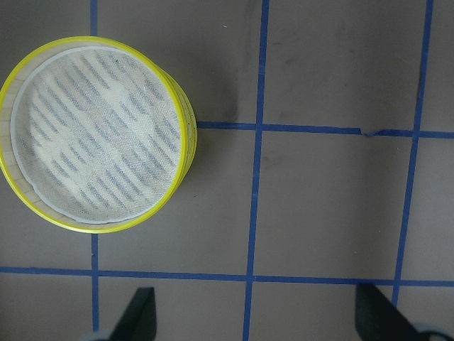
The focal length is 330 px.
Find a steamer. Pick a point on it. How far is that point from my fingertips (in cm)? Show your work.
Where the fingertips would meet: at (252, 290), depth ≈ 16.0 cm
Steamer: at (186, 121), depth ≈ 37.0 cm
Forward = object depth - fingertip depth = 37.0 - 16.0 = 21.0 cm
Right of the fingertips ≈ -5.9 cm
Down from the fingertips ≈ -11.5 cm
Total distance = √(forward² + right² + down²) = √(21.0² + (-5.9)² + (-11.5)²) = 24.7 cm
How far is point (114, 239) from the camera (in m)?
0.512
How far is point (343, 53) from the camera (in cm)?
47.4
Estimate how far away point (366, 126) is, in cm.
49.1
